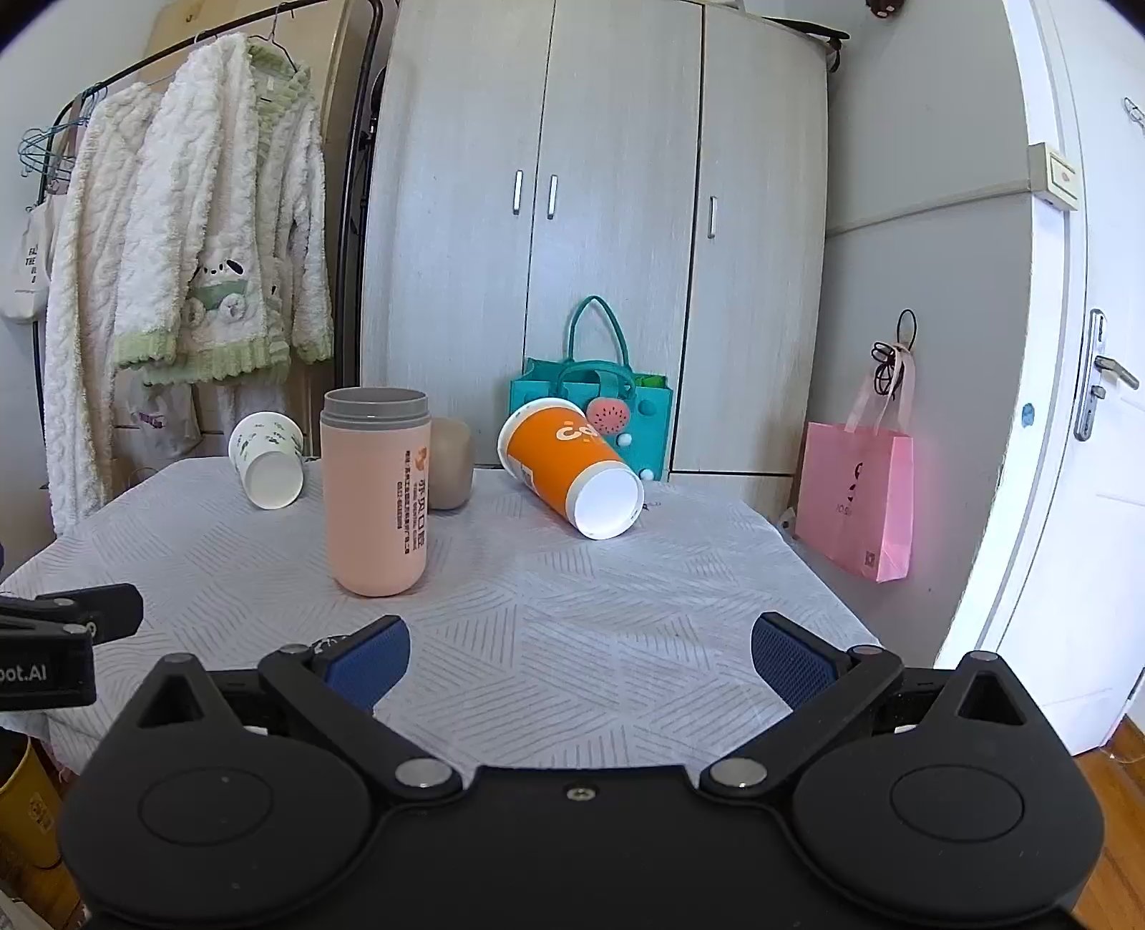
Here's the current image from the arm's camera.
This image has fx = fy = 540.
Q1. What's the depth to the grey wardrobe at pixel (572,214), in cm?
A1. 100.7 centimetres

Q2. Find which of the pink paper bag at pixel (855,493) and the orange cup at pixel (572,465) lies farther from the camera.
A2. The pink paper bag

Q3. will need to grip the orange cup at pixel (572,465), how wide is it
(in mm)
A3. 68 millimetres

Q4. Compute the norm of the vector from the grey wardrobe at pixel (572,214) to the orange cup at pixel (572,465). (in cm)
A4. 83.2 centimetres

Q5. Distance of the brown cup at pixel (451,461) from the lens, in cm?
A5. 40.3 centimetres

